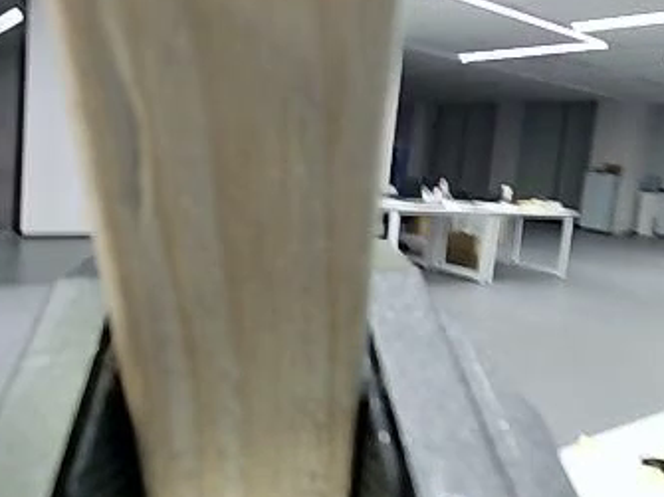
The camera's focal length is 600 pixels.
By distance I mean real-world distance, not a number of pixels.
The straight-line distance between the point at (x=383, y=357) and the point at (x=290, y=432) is 1.3 centimeters.
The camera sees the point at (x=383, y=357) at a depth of 6.2 centimeters.
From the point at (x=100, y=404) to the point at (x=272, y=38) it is 3.8 centimeters.
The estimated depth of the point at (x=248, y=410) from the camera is 6.2 centimeters.
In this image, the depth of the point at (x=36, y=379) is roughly 5.9 centimeters.
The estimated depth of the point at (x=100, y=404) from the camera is 5.7 centimeters.
